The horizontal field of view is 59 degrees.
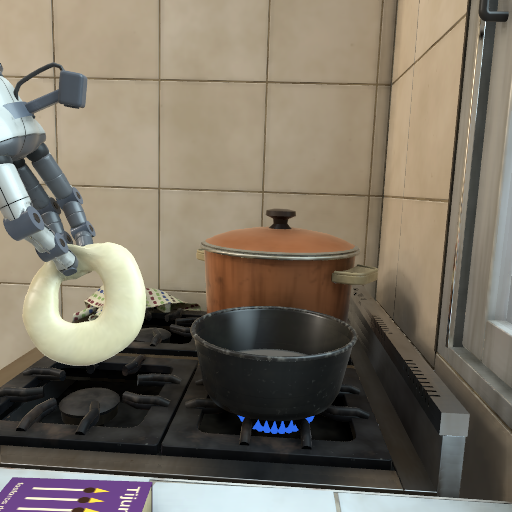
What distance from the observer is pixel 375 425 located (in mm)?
498

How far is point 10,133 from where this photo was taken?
1.086 feet

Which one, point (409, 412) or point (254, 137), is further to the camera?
point (254, 137)

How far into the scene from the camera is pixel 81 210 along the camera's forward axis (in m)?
0.416

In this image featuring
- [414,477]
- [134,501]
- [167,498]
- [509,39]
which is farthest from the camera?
[509,39]

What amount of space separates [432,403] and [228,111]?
28.43 inches

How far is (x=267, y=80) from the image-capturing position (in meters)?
0.934

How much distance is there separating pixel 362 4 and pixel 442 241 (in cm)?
57.2

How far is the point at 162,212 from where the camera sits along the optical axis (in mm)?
985

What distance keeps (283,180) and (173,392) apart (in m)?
0.542

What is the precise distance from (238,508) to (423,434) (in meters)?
0.200

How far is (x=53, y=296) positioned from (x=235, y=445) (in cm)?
22.7

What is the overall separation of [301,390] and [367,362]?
279mm

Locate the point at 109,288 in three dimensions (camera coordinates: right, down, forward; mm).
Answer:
(-122, 27, 378)

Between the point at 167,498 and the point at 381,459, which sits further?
the point at 381,459

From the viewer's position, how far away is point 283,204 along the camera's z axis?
3.176 feet

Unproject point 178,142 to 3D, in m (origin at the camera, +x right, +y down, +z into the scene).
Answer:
(-0.165, -0.242, 0.962)

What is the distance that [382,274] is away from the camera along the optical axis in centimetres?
93.2

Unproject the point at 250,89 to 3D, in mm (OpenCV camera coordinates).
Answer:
(-11, -345, 937)

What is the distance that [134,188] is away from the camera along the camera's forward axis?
983mm

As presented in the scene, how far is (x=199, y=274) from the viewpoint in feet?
3.284

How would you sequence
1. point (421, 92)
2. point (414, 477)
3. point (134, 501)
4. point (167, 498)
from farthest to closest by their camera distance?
point (421, 92) > point (414, 477) > point (167, 498) > point (134, 501)
